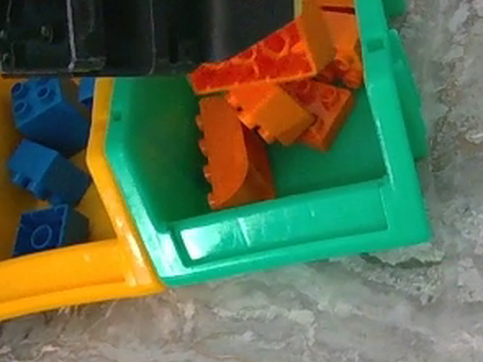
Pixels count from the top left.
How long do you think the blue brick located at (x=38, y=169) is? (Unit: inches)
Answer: Around 1.7 inches.
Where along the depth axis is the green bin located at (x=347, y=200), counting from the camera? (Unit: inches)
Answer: Around 9.9 inches.
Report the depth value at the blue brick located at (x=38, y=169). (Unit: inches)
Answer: Around 13.5 inches.
